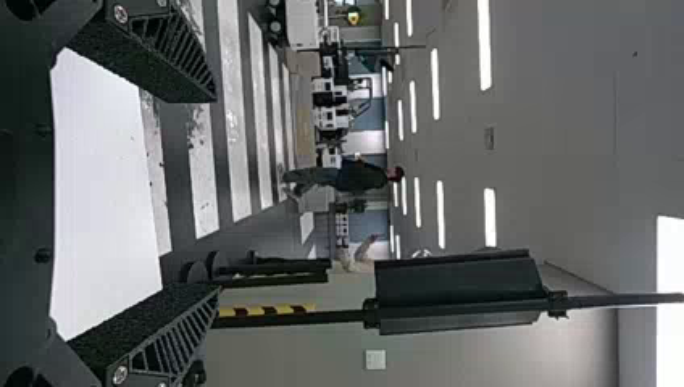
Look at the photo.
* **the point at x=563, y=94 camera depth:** 2.6 m
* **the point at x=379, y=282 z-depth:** 1.6 m
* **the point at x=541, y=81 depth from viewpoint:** 2.9 m
